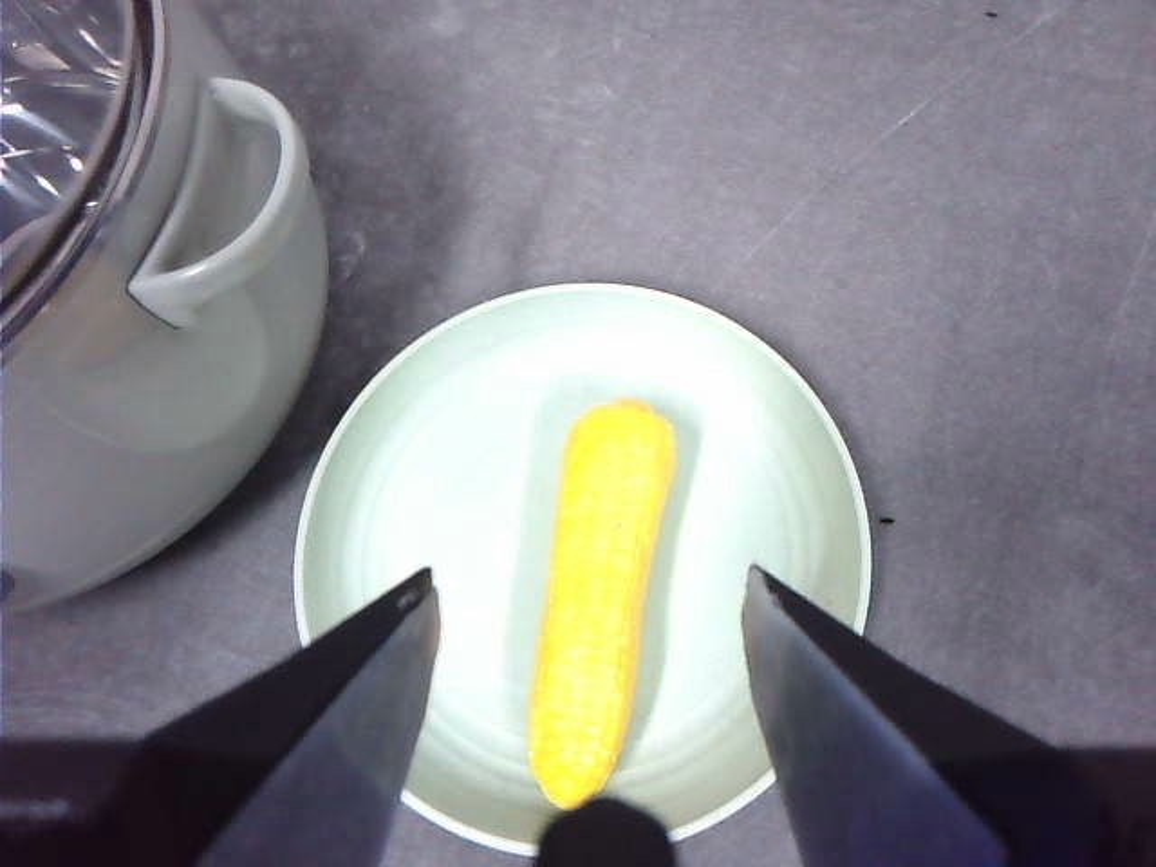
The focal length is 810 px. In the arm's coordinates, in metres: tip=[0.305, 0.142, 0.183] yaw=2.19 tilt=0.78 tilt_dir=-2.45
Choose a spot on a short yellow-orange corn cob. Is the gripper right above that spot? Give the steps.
Short yellow-orange corn cob: at (602, 596)
Spot straight below the gripper: (616, 683)
Offset right in the image ~ -0.004 m
Offset up in the image ~ 0.026 m
Image right, in the arm's axes = (cos(yaw), sin(yaw)) = (cos(2.19), sin(2.19)) = (-0.580, 0.814)
Image up, in the arm's axes = (-sin(yaw), cos(yaw)) = (-0.814, -0.580)
Move = offset right * image right + offset up * image up = -0.004 * (-0.580, 0.814) + 0.026 * (-0.814, -0.580) = (-0.019, -0.018) m
New position = tip + move = (0.305, 0.142) + (-0.019, -0.018) = (0.286, 0.124) m
Distance to move = sqrt((-0.019)**2 + (-0.018)**2) = 0.026 m
Lined up (within 0.02 m)? 0.026 >= 0.02, so no
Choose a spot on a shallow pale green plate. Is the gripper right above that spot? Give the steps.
Shallow pale green plate: at (432, 470)
Spot straight below the gripper: (616, 683)
Offset right in the image ~ -0.073 m
Offset up in the image ~ 0.082 m
Image right, in the arm's axes = (cos(yaw), sin(yaw)) = (cos(2.19), sin(2.19)) = (-0.580, 0.814)
Image up, in the arm's axes = (-sin(yaw), cos(yaw)) = (-0.814, -0.580)
Move = offset right * image right + offset up * image up = -0.073 * (-0.580, 0.814) + 0.082 * (-0.814, -0.580) = (-0.024, -0.107) m
New position = tip + move = (0.305, 0.142) + (-0.024, -0.107) = (0.281, 0.035) m
Distance to move = sqrt((-0.024)**2 + (-0.107)**2) = 0.110 m
Lined up (within 0.02 m)? 0.110 >= 0.02, so no
